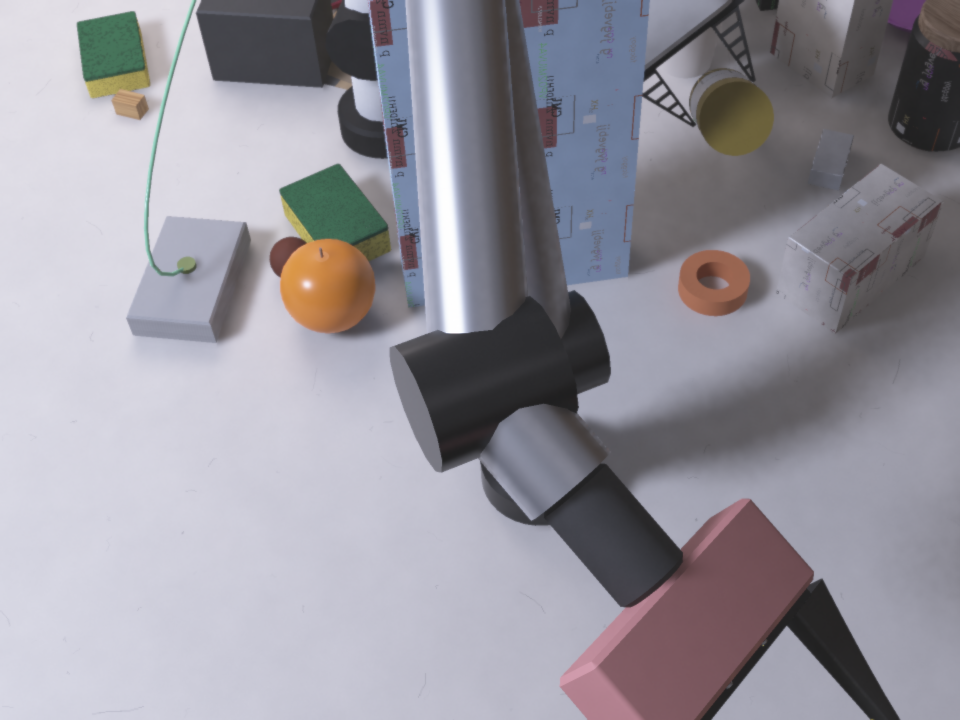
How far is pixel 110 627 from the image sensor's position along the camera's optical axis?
0.959 m

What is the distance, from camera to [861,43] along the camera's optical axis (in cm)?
124.8

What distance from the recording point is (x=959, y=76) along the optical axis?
3.781 feet

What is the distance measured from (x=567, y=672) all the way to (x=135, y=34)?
95.5 centimetres

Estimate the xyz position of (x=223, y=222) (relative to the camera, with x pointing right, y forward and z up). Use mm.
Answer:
(-233, 1171, 125)

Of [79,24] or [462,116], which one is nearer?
[462,116]

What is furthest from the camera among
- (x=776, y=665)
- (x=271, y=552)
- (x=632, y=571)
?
(x=271, y=552)

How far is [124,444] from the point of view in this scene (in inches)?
41.73

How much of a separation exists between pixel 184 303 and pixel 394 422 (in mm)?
216

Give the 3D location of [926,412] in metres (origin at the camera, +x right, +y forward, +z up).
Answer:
(0.363, 1.049, -0.043)

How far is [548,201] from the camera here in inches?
32.37

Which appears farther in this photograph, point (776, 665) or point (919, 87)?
point (919, 87)

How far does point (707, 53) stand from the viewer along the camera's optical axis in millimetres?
1289

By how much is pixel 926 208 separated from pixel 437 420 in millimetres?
627

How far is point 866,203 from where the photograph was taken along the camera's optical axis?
3.593ft

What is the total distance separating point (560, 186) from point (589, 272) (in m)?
0.114

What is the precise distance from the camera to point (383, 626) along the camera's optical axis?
95.1 cm
